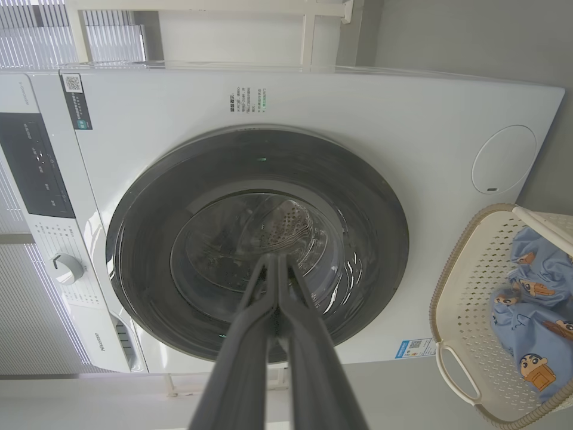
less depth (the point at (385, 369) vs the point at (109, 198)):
point at (109, 198)
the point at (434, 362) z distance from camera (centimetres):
76.2
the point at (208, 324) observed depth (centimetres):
55.0
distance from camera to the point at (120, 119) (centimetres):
37.4
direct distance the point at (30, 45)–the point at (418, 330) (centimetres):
180.2
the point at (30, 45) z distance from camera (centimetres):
121.2
